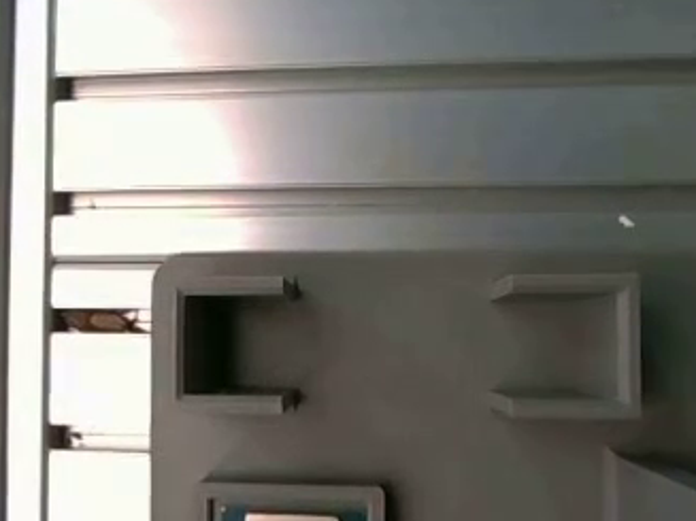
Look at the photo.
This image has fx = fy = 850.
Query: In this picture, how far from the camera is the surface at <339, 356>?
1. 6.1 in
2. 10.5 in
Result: 2.
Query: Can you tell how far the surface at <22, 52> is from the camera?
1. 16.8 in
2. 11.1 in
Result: 2.
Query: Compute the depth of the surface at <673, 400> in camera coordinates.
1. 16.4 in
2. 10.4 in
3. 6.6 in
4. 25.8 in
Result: 2.
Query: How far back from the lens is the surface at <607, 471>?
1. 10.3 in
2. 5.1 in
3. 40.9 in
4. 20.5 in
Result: 1.
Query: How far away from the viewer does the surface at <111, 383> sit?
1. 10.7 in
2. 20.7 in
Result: 1.
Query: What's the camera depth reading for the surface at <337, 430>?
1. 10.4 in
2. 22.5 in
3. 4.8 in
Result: 1.
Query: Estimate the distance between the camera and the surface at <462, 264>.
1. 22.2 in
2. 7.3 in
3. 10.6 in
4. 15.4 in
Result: 3.
